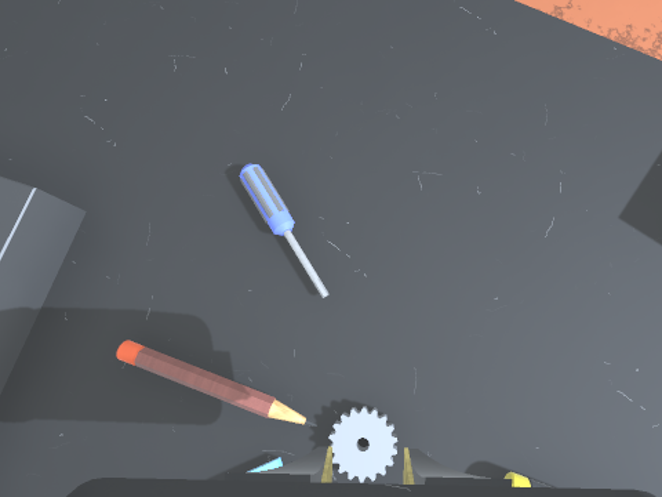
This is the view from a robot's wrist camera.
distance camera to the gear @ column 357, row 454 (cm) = 22
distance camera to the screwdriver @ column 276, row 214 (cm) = 25
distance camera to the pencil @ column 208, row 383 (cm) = 24
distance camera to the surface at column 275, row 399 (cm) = 24
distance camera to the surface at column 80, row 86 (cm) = 30
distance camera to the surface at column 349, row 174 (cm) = 27
